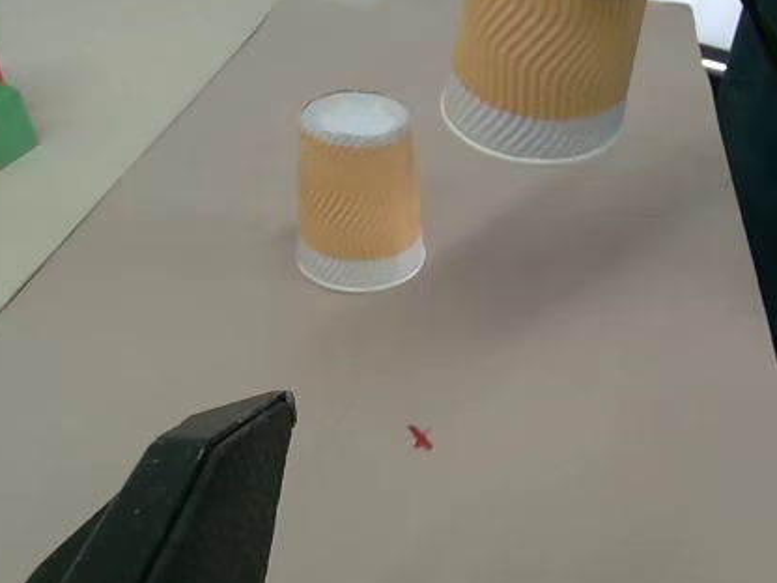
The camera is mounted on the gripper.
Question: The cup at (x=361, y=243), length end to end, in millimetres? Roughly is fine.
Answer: 100

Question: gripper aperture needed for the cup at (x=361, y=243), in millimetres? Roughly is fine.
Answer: 59

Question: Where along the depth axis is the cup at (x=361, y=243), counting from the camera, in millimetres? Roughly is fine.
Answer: 375

